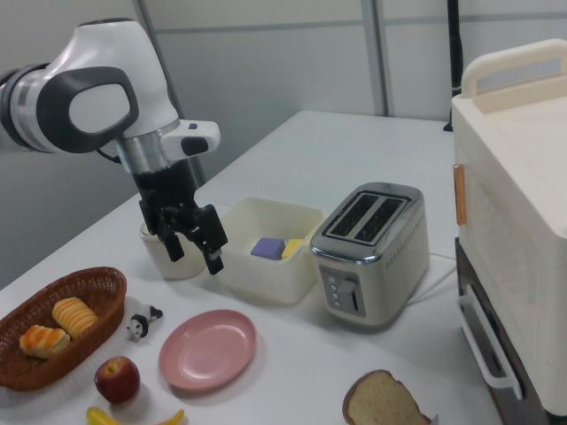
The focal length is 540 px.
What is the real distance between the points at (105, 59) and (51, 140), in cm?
10.8
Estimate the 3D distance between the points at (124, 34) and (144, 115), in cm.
9.3
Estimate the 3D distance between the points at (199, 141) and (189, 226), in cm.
12.3
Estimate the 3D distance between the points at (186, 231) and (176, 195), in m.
0.054
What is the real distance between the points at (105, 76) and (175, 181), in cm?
16.1
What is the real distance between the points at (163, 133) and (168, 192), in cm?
7.9
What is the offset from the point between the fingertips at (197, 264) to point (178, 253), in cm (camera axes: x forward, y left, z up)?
2.7, 3.2, 1.3
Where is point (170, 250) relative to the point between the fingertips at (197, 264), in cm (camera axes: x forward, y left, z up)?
1.5, 4.2, 2.0
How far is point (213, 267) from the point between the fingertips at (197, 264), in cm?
5.1
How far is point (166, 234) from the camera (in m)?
0.791
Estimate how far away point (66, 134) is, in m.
0.567
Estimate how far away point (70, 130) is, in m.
0.565
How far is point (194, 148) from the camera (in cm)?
67.1
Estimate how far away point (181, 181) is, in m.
0.695
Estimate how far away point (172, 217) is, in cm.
72.1
